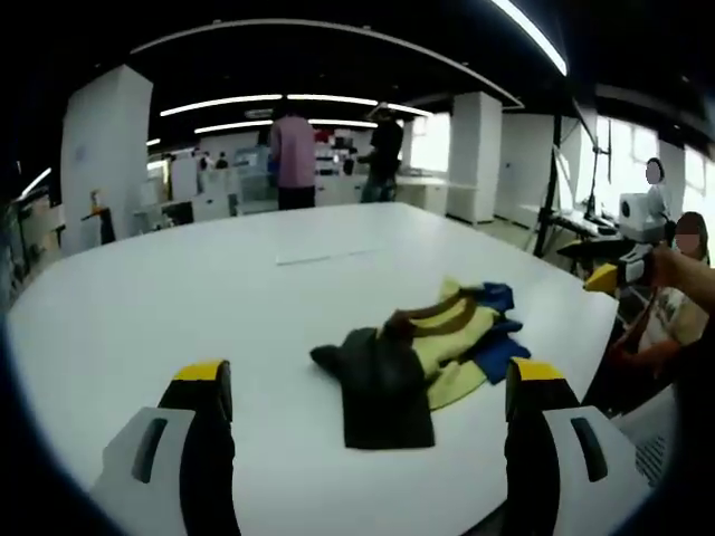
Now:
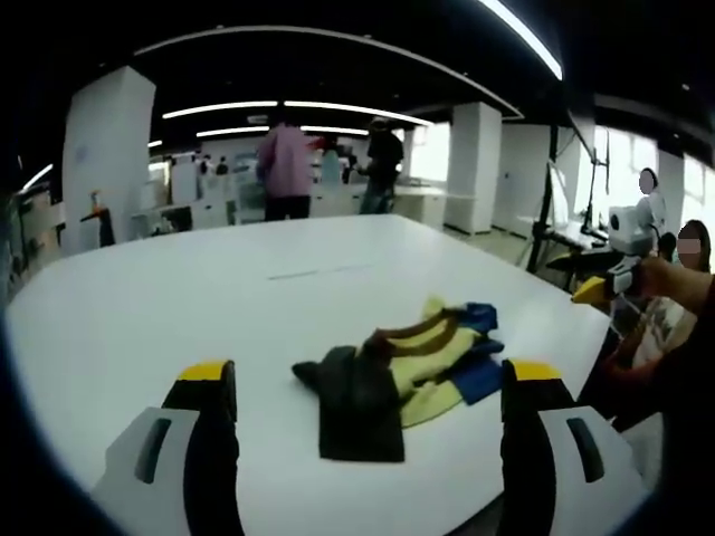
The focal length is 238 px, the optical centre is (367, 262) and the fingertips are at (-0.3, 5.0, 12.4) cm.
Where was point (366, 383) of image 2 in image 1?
[391, 364]
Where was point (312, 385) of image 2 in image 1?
[332, 370]
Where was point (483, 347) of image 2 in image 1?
[502, 326]
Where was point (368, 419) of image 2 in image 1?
[395, 402]
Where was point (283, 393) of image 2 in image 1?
[301, 379]
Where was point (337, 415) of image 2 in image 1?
[361, 400]
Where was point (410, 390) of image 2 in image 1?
[436, 370]
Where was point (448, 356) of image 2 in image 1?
[470, 335]
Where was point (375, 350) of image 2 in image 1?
[396, 331]
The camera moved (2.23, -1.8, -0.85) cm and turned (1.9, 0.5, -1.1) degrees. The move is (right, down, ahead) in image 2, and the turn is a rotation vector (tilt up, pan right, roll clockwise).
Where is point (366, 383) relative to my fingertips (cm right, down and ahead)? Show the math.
Match in image 1: (391, 364)
Lens distortion: too large to triangulate
Depth by eye: about 23.5 cm
Right of the camera: about -0.1 cm
Down from the camera: about 13.2 cm
From the fingertips = (right, down, depth) - fingertips = (-0.1, 13.2, 23.5) - (-0.3, 5.0, 12.4) = (0.2, 8.2, 11.1) cm
Between the fingers? no
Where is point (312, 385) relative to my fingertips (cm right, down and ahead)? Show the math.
Match in image 1: (332, 370)
Lens distortion: too large to triangulate
Depth by eye: about 25.4 cm
Right of the camera: about -6.7 cm
Down from the camera: about 14.9 cm
From the fingertips = (right, down, depth) - fingertips = (-6.7, 14.9, 25.4) - (-0.3, 5.0, 12.4) = (-6.4, 9.9, 13.0) cm
Between the fingers? no
